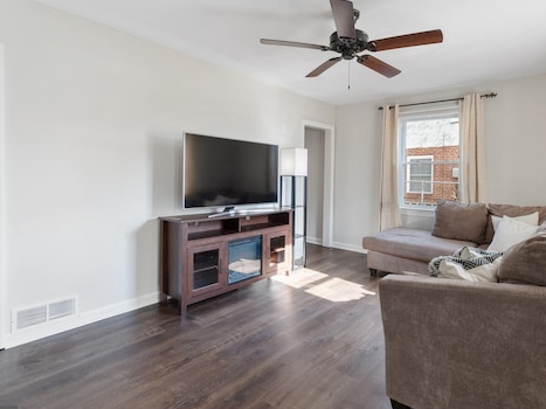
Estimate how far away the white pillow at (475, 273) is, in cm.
150.0
